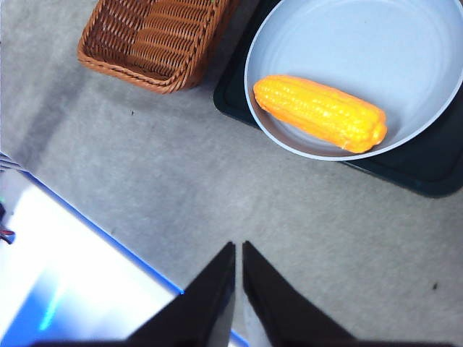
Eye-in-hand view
To centre the corn, which direction would be counterproductive to pan, right or left?
Answer: left
Ignoring the half of the frame that the corn is in, which half remains to look at, left or right?
Answer: left
Suppose a half-photo thumbnail must include the part of the light-blue plate located at <347, 37>. Which half, left or right, should it show?
Answer: right
